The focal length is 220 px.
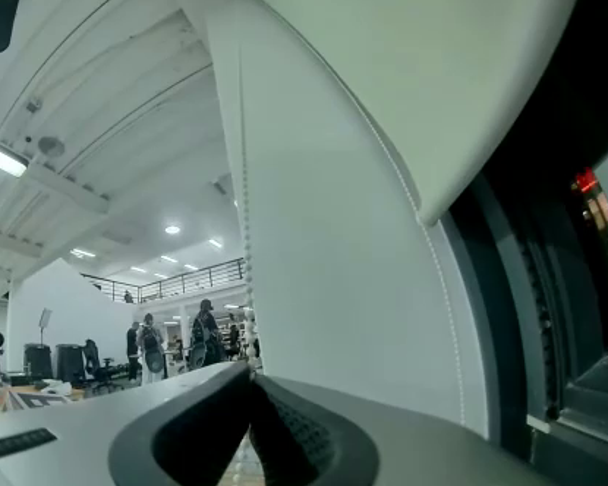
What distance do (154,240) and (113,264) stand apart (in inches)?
45.53

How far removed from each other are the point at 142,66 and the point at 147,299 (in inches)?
161.61

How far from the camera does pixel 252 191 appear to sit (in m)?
0.31

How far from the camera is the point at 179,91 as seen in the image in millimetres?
1183

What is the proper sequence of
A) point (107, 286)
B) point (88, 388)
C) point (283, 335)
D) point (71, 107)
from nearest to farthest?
point (283, 335)
point (71, 107)
point (88, 388)
point (107, 286)

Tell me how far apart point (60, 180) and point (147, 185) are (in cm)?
84.5

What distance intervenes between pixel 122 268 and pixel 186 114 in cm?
341.6

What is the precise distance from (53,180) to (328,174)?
2.39m

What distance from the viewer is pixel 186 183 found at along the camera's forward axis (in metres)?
1.74

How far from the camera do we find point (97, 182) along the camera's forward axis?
1497mm

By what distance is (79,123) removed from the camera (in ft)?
3.19

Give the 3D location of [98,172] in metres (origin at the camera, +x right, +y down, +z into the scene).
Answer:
(-1.787, -0.700, 1.411)

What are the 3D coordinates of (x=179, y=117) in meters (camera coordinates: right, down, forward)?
(-0.872, -0.962, 1.361)

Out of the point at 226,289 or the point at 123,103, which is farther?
the point at 226,289

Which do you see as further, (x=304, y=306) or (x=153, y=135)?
(x=153, y=135)

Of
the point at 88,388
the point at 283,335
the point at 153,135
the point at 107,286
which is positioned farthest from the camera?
the point at 107,286

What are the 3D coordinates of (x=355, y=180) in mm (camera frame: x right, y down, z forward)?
(67, -80, 288)

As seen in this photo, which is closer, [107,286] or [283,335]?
[283,335]

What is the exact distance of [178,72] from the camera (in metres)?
1.07

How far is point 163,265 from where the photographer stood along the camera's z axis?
354.6 cm

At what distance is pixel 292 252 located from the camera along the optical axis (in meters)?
0.27

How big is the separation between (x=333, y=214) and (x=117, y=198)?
2.42 metres

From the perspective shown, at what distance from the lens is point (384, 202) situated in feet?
0.90
